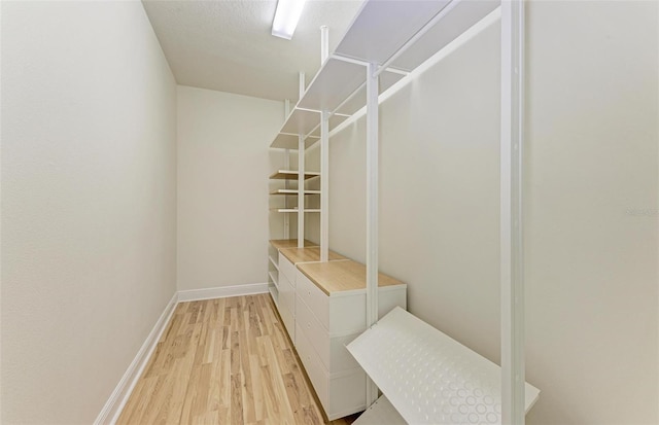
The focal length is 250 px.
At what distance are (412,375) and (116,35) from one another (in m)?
2.42

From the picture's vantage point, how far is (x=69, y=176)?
1.03 m

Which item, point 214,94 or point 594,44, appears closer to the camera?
point 594,44

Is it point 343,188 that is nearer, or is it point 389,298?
point 389,298

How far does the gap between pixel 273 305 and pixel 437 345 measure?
7.79 feet

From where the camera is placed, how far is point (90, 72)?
3.89ft

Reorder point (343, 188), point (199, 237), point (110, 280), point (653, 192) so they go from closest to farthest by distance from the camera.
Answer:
point (653, 192), point (110, 280), point (343, 188), point (199, 237)

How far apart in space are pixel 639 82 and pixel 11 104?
1864 millimetres

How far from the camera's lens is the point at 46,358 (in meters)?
0.89

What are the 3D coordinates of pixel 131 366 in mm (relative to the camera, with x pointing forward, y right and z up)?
(1662, -1330, -1037)

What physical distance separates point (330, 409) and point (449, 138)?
5.24 ft

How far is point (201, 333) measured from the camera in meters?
2.42

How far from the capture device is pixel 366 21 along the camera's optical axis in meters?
1.16

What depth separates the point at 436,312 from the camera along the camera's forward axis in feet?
4.51

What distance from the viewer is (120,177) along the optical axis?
1514 millimetres

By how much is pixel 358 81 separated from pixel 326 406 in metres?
2.06

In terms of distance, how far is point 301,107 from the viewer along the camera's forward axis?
2160mm

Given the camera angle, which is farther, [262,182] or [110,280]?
[262,182]

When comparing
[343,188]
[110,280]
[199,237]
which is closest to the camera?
[110,280]

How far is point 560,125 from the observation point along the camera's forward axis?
867 mm

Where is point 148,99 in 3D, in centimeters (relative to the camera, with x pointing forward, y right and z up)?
(207, -151, 95)

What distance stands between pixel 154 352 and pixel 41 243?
1684mm

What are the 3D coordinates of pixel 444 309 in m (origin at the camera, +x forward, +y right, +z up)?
(1.32, 0.61, -0.52)
